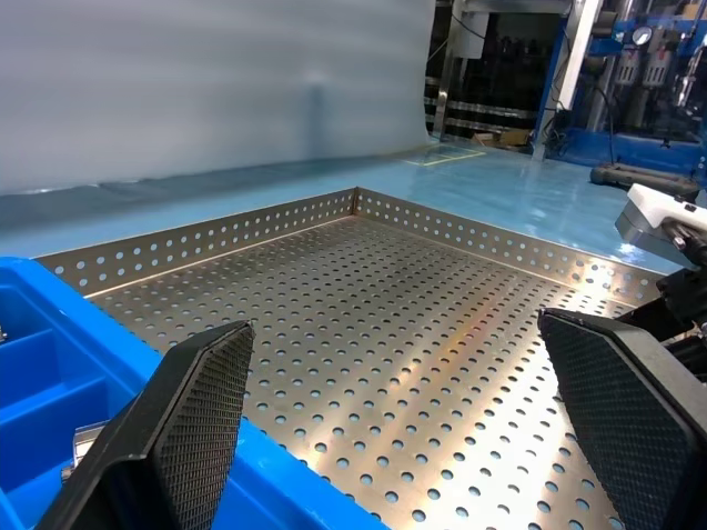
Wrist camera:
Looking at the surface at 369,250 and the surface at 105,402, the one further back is the surface at 369,250.
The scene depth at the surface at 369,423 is 24.4cm.
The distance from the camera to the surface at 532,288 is 44.1cm.
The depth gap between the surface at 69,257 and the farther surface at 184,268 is 7.0cm.
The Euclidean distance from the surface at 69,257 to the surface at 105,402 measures 17.7cm.
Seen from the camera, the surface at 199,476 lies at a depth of 7.3cm.
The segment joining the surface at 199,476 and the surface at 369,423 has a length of 18.3cm.
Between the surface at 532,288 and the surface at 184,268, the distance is 33.9cm.
